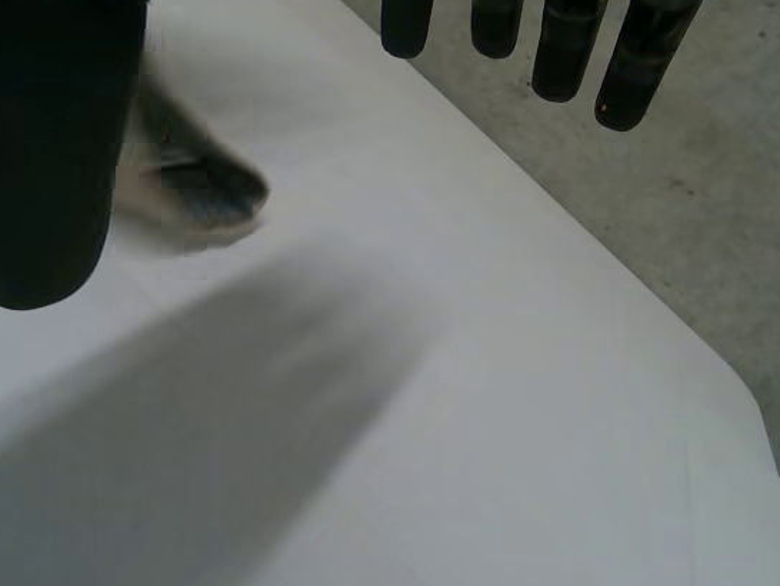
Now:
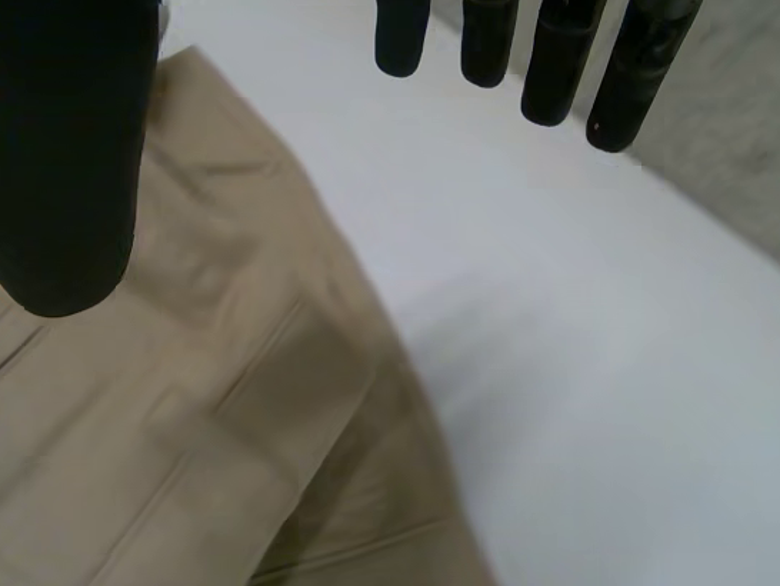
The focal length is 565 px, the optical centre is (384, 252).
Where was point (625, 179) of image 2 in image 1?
[419, 90]
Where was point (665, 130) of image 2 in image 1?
[454, 54]
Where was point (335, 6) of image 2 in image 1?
out of view
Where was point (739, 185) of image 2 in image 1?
[508, 108]
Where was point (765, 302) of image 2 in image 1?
[522, 199]
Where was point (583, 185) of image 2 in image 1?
[385, 85]
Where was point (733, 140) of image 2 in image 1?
[506, 68]
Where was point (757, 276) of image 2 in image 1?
[518, 182]
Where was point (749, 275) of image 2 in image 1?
[512, 180]
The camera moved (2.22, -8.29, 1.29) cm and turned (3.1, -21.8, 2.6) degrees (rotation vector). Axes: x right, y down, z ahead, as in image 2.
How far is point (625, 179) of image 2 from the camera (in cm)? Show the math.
Same point in image 1: (419, 90)
Lens distortion: small
With the camera's turn undone = (419, 90) rotated by (-3.1, 21.8, -2.6) degrees = (641, 102)
Shift in y = 102 - 179 = -77 px
Pixels from centre = 102 - 252 = -150 px
Depth = (focal length * move down - pixels from centre * move ahead) / shift = (565 * (-8.29) - (-150) * 1.29) / (-77) = (-4683.85 - (-193.5)) / (-77) = -4490.35 / (-77) = 58.3 cm
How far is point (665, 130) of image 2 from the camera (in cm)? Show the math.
Same point in image 1: (454, 54)
Lens distortion: small
With the camera's turn undone = (454, 54) rotated by (-3.1, 21.8, -2.6) degrees = (681, 57)
Shift in y = 57 - 130 = -73 px
Pixels from centre = 57 - 252 = -195 px
Depth = (focal length * move down - pixels from centre * move ahead) / shift = (565 * (-8.29) - (-195) * 1.29) / (-73) = (-4683.85 - (-251.55)) / (-73) = -4432.3 / (-73) = 60.7 cm
